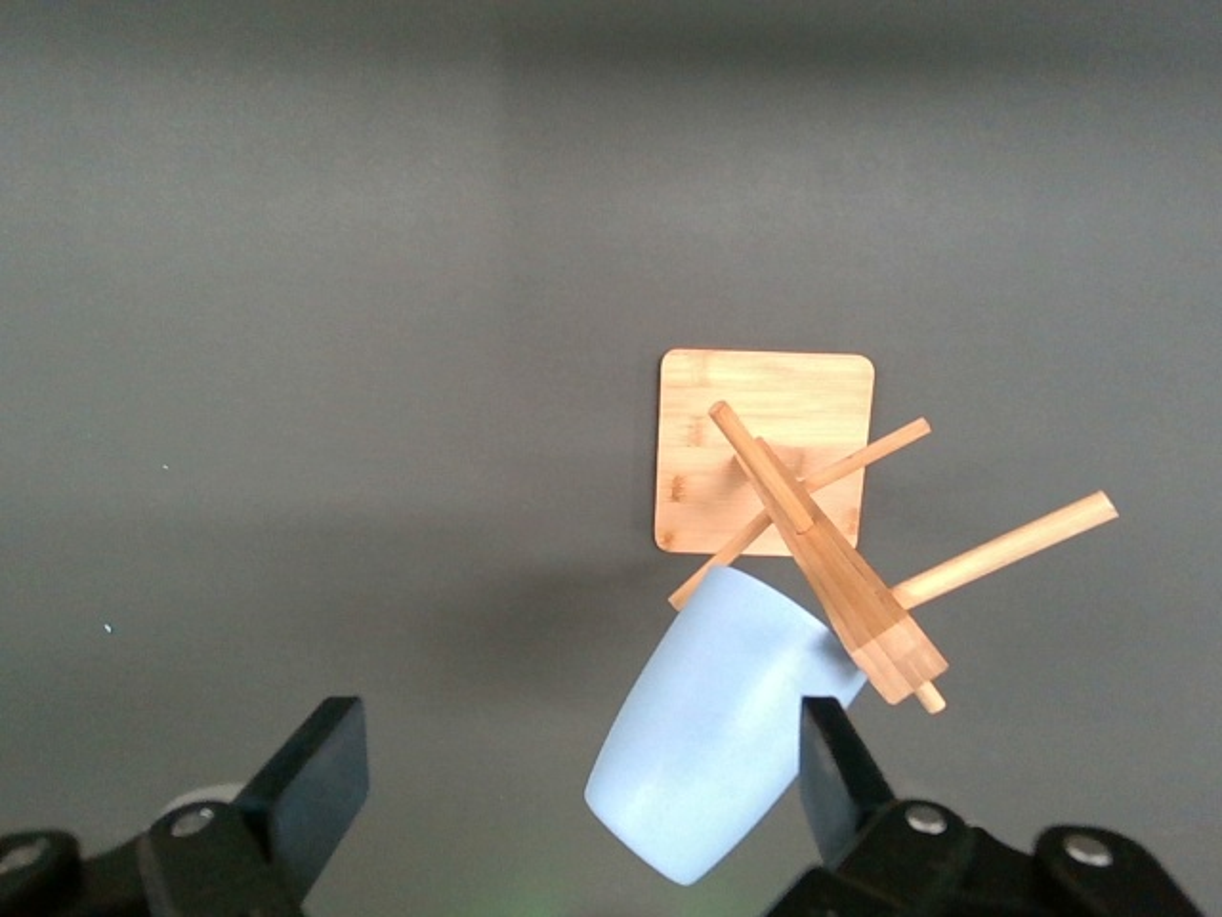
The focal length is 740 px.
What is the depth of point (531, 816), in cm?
65.2
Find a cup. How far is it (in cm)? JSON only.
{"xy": [697, 759], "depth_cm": 26.9}
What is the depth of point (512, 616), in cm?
61.3
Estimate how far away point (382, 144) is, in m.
0.540
